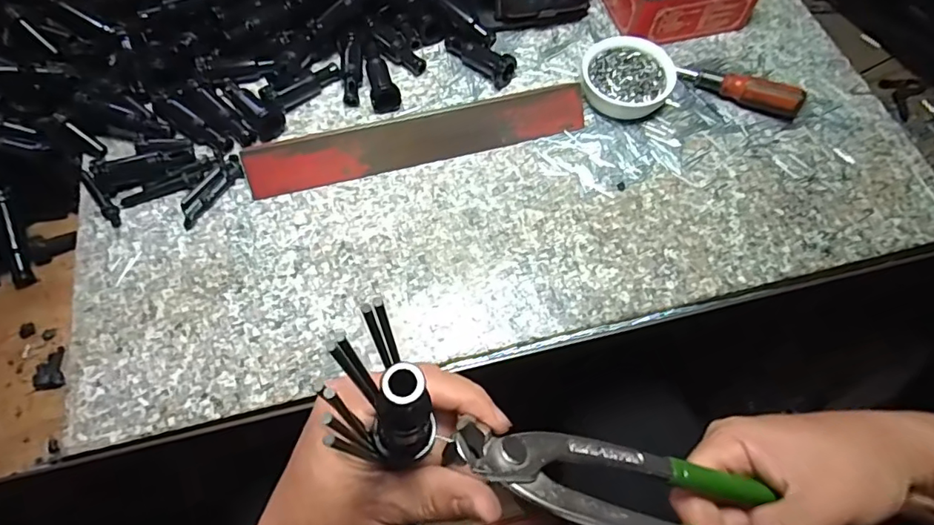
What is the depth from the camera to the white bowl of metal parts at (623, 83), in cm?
43.0
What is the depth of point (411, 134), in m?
0.395
